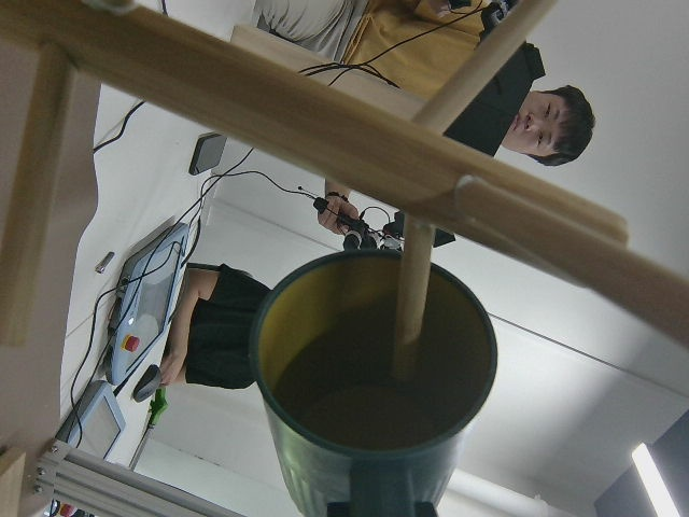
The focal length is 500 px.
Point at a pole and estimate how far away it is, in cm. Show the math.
Position in the image: (323, 120)
Edges: (341, 179), (374, 109)
Apparent span = sqrt((374 - 341)^2 + (179 - 109)^2) = 77 px
Physical span ≈ 2.1 cm
Distance = focal length * physical span / apparent span = 500 * 2.1 / 77 = 13.6 cm
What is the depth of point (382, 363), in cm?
21.6
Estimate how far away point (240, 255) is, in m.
2.700
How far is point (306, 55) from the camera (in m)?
0.961
